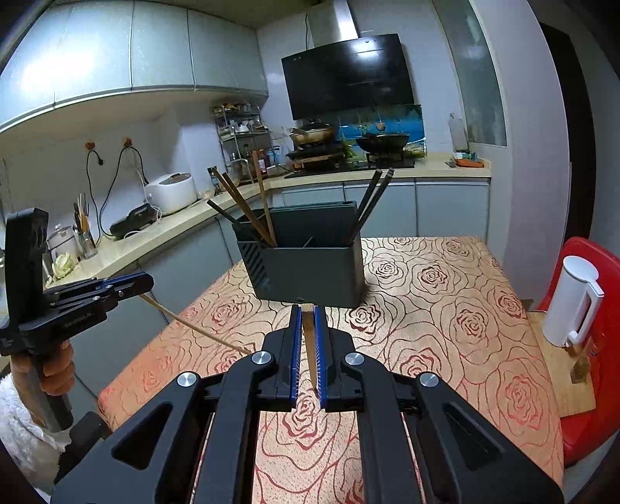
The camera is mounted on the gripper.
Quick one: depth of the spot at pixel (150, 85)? Approximately 74 centimetres.
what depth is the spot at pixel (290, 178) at Roughly 134 centimetres from the viewpoint.
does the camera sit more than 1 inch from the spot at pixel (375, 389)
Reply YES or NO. YES
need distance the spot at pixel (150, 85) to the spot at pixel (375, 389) I get 134 centimetres.
